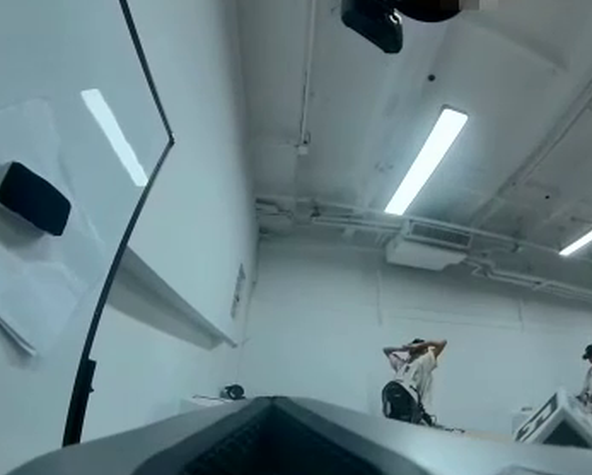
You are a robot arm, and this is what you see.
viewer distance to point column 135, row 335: 39 inches
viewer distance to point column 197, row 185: 50 inches
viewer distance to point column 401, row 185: 90 inches
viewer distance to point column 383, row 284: 137 inches
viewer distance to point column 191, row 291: 50 inches
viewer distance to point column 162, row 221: 37 inches
